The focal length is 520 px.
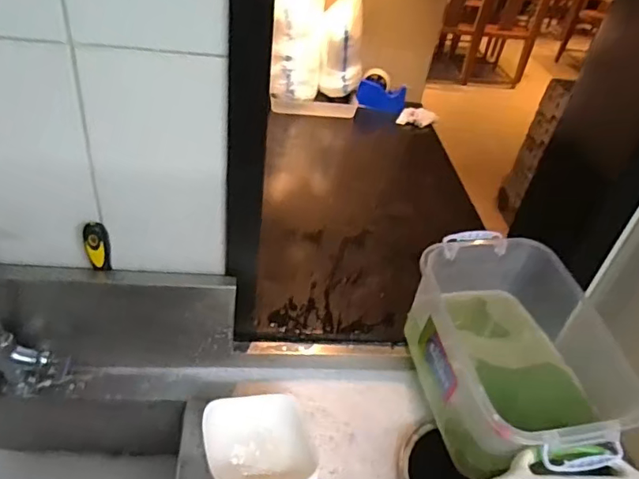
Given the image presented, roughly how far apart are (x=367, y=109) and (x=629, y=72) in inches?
40.48

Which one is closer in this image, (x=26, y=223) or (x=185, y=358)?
(x=26, y=223)

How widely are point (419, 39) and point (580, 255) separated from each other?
1.004 meters

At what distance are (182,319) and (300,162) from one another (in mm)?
995

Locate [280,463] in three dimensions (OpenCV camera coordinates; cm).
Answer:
(-5.6, 31.7, 72.9)

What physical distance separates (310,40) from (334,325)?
36.83 inches

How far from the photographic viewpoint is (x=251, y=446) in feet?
2.384

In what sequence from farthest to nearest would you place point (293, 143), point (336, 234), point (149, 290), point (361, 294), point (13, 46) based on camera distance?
point (293, 143) > point (336, 234) > point (361, 294) > point (149, 290) > point (13, 46)

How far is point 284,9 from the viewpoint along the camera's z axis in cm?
143.6

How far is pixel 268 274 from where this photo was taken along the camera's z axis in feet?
3.319

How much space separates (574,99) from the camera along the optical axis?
85.8 cm

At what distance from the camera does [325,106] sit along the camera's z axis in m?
1.660

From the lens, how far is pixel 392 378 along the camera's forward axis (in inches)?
36.18

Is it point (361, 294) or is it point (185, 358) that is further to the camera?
point (361, 294)

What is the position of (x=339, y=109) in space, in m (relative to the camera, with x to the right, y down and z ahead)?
(0.060, -0.417, 1.676)

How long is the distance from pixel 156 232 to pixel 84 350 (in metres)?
0.263

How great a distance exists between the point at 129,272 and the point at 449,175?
0.938m

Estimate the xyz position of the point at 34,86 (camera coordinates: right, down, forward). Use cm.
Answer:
(-34.8, -18.6, 62.1)

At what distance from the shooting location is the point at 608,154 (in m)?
0.794

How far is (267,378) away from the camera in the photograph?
894mm

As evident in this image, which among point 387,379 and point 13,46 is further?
point 387,379

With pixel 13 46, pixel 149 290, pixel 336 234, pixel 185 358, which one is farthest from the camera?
pixel 336 234

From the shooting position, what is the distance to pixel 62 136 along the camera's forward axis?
2.174 ft
